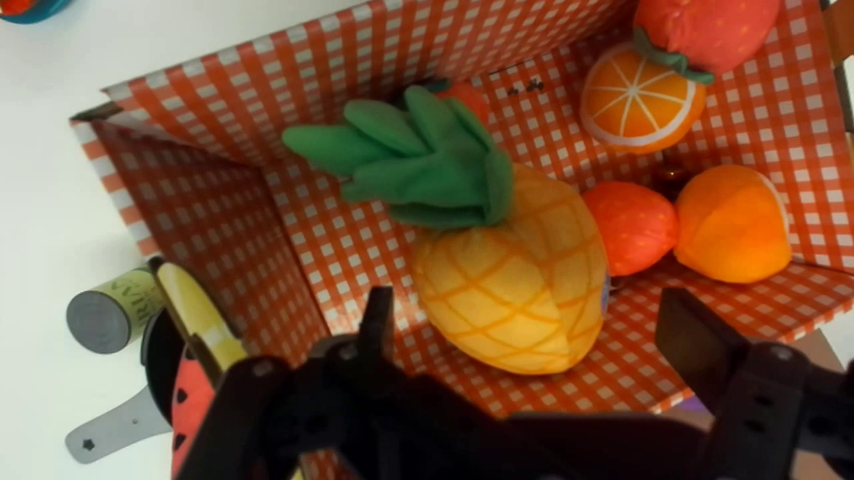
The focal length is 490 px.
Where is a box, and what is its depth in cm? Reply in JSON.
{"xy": [227, 205], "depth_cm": 20.3}
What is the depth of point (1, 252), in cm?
37.4
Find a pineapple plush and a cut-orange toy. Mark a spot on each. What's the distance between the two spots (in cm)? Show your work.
Pineapple plush: at (508, 264), depth ~ 17.6 cm
Cut-orange toy: at (642, 101), depth ~ 22.7 cm
Gap in the image plane ~ 10.2 cm
Depth gap = 22.7 - 17.6 = 5.1 cm
Total distance = sqrt(gap in the image plane**2 + depth gap**2) = sqrt(10.2**2 + 5.1**2) = 11.4 cm
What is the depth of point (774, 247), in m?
0.212
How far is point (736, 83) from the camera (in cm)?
22.6
